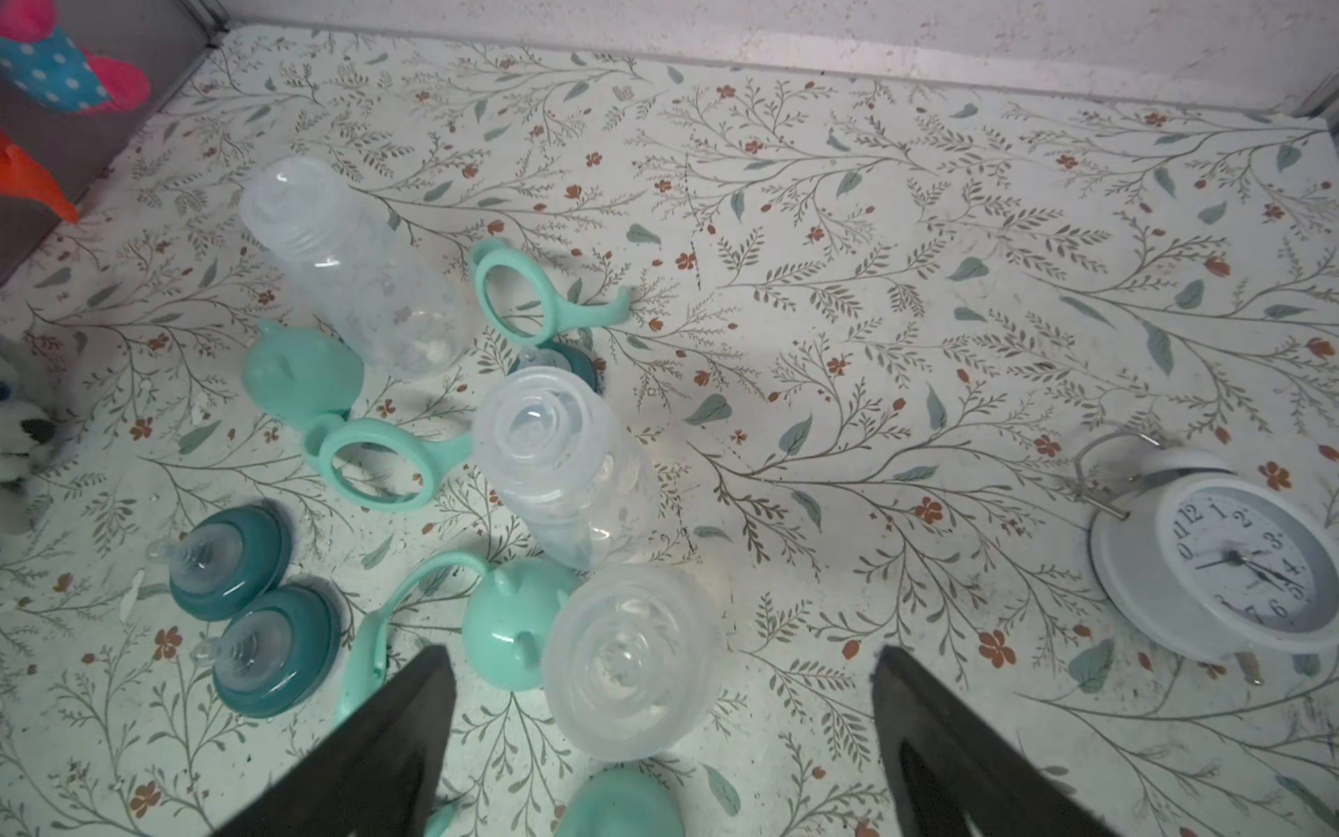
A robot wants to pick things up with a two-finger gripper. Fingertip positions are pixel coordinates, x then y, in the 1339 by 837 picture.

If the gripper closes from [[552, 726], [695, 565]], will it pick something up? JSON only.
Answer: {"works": true}

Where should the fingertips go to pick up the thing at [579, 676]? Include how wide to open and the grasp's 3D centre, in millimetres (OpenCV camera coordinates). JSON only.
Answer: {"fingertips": [[637, 771], [638, 555]], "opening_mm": 80, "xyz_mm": [-12, 101, 208]}

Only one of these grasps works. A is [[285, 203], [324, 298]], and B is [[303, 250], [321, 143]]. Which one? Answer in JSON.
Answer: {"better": "A", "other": "finger_hits_object"}

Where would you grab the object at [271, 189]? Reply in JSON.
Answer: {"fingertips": [[264, 260], [388, 216]]}

